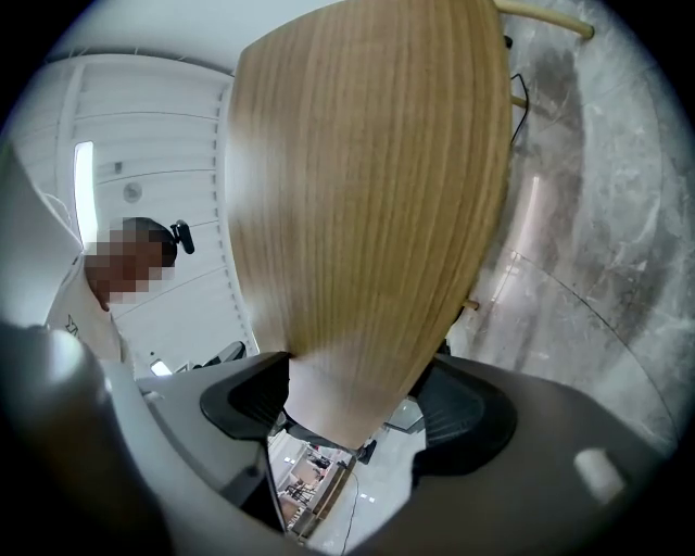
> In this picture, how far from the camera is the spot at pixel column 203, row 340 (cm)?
204.0 centimetres
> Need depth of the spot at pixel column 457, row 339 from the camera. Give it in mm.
733 millimetres
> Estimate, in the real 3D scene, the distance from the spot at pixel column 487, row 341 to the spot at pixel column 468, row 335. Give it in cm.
17.2 centimetres
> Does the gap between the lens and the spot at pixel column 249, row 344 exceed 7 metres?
No
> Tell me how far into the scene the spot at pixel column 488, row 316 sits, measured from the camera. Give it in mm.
523 millimetres
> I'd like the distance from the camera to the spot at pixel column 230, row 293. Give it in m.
2.438 metres
